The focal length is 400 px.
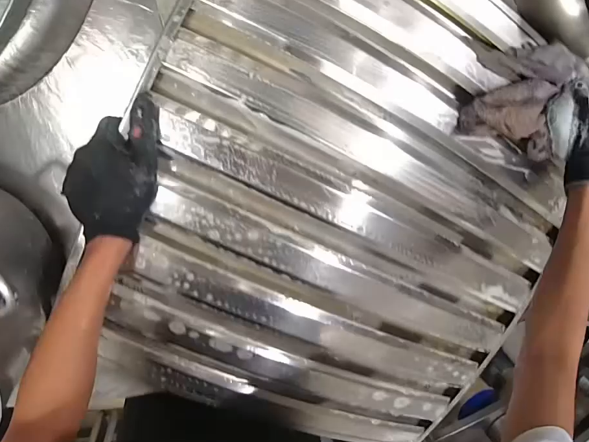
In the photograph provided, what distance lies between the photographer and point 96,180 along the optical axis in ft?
1.143

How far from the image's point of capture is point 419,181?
461 millimetres

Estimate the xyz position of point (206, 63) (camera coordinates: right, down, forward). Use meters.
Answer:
(-0.087, -0.158, 0.373)

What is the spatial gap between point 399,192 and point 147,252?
297mm

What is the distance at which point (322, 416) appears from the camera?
0.558 m

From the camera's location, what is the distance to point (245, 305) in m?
0.464

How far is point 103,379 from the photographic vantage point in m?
0.509

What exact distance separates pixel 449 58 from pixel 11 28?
47.6 centimetres

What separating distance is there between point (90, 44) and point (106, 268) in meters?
0.273

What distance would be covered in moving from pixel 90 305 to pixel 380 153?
347 mm

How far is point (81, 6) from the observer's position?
36.9cm

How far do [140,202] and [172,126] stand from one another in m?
0.085

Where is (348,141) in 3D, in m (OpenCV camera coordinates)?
(0.061, -0.085, 0.430)

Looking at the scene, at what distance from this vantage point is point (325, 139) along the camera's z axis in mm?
421

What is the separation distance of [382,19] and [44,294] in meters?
0.521

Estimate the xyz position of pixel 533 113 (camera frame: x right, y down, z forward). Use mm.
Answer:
(301, -120, 415)

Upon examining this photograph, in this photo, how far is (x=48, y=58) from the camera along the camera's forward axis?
14.69 inches

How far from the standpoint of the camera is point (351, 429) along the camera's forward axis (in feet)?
1.895
